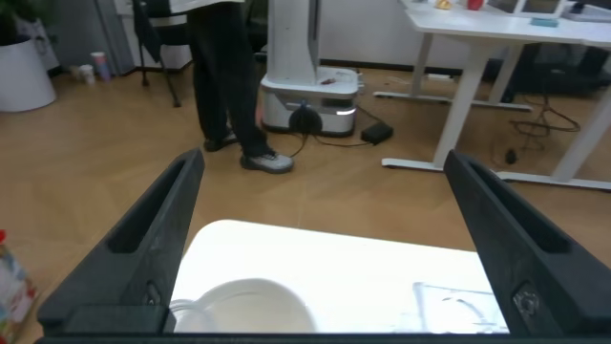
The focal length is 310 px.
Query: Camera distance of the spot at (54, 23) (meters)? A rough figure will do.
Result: 2.4 m
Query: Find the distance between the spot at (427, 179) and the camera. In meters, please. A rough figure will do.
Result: 1.6 m
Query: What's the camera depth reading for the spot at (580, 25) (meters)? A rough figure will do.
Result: 1.3 m
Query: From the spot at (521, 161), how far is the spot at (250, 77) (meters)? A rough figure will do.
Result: 1.6 m
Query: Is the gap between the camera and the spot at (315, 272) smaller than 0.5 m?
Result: yes
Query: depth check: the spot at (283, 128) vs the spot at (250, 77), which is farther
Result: the spot at (283, 128)
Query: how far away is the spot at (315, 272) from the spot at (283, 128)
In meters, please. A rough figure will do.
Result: 1.7 m
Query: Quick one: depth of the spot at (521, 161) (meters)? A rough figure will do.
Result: 1.7 m
